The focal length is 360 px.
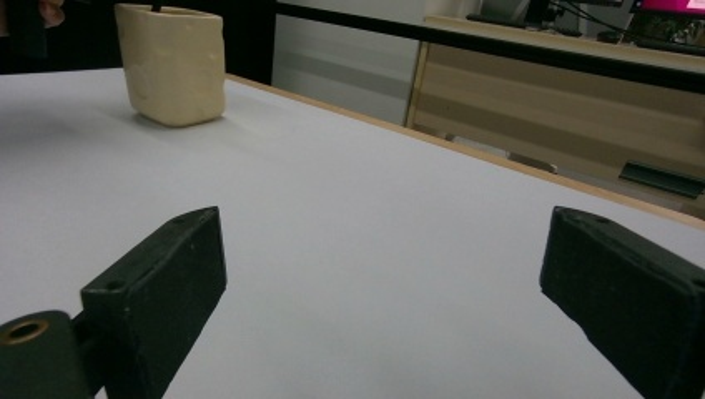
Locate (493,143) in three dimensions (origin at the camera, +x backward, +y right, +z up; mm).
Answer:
(-1450, 567, 222)

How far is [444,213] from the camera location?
298 millimetres

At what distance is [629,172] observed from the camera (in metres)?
1.222

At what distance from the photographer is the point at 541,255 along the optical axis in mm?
262

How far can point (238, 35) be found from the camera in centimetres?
147.5

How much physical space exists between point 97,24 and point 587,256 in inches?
49.92

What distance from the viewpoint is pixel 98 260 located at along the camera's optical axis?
200 mm

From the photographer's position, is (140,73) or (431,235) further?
(140,73)

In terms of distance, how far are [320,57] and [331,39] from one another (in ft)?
0.345

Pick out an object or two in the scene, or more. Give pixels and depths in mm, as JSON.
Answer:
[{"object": "cup", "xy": [172, 64], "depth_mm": 349}]

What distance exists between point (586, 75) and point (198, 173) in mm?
1318

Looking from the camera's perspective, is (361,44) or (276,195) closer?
(276,195)

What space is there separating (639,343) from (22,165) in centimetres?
37.7

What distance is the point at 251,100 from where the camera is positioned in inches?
20.31

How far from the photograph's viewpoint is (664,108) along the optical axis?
110.7 centimetres

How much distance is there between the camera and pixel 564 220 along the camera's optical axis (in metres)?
0.091

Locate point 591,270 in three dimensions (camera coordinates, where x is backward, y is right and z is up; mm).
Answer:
(-83, 55, -16)

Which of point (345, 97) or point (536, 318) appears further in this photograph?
point (345, 97)
